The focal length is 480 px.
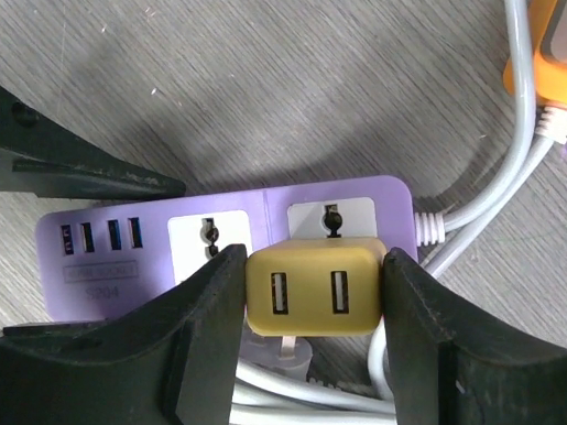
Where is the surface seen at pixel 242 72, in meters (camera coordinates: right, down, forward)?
(-0.017, -0.061, 0.207)

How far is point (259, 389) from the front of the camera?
207 mm

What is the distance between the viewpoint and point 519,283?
0.204 m

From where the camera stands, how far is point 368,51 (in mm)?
194

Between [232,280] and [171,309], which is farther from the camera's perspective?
[232,280]

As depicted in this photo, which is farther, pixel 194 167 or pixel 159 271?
pixel 194 167

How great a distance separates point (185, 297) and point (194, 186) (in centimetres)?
12.5

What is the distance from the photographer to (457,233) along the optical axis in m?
0.195

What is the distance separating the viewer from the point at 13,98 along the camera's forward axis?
146 millimetres

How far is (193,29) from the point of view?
206mm

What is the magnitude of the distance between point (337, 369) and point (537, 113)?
0.476 ft

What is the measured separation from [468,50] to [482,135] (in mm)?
36

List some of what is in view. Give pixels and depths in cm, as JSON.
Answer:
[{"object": "yellow plug", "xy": [314, 286], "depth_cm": 13.2}]

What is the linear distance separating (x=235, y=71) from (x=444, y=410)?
0.171 meters

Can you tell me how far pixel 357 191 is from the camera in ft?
0.577

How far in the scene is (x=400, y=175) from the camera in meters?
0.203

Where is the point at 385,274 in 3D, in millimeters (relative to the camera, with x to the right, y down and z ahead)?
(29, 17, 131)

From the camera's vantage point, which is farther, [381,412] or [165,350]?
[381,412]
